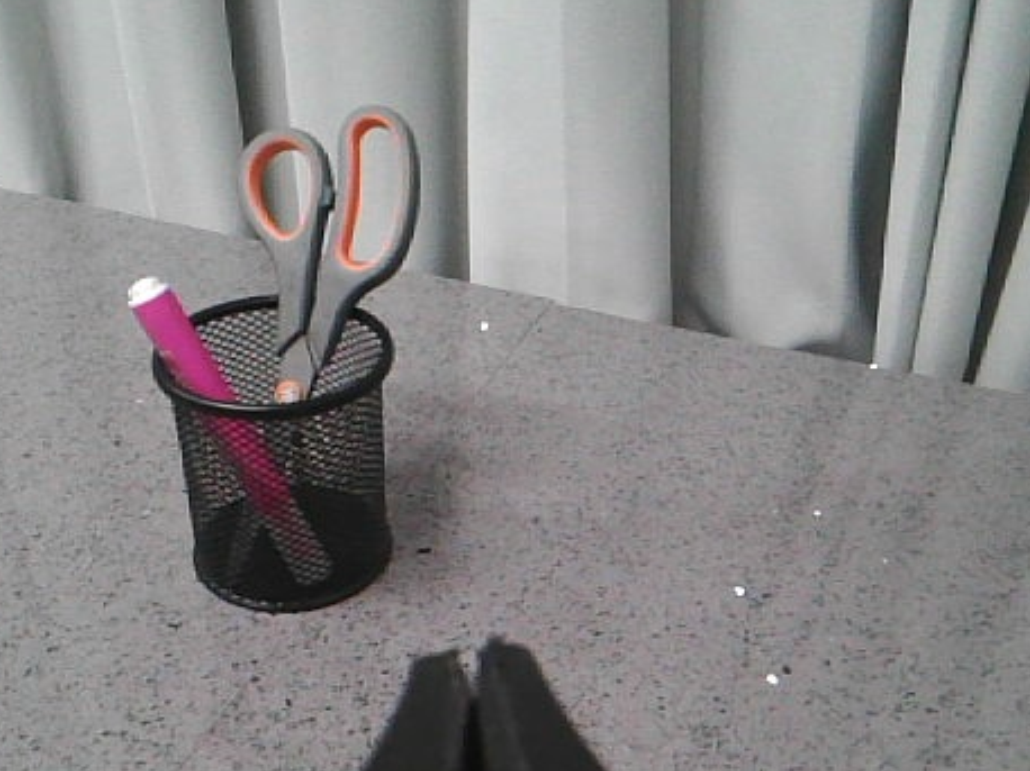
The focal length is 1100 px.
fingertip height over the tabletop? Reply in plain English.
The tips are 20.7cm up.
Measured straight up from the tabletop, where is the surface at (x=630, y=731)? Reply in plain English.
Its height is 0.0cm.
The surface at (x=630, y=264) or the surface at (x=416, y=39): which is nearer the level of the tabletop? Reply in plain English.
The surface at (x=630, y=264) is lower.
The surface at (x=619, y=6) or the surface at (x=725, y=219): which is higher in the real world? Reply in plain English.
It's the surface at (x=619, y=6).
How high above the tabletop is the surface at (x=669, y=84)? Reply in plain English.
It's 12.7cm up.
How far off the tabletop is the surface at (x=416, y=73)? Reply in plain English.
Its height is 11.6cm.
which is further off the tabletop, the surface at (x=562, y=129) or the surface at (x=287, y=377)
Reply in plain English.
The surface at (x=562, y=129) is higher.
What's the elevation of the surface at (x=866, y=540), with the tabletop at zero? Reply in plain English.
It's 0.0cm up.
